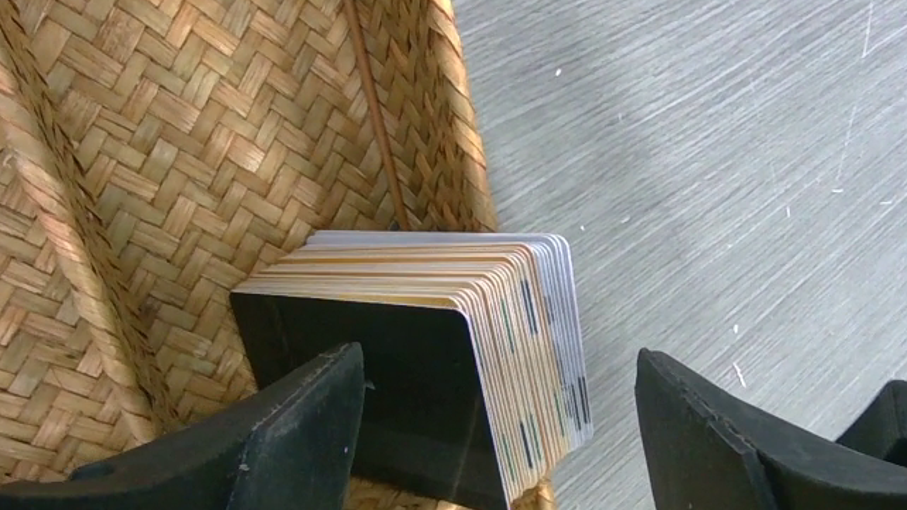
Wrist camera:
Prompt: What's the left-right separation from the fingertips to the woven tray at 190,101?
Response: Left 8.2 cm

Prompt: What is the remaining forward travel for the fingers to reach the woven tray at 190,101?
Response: Around 6.0 cm

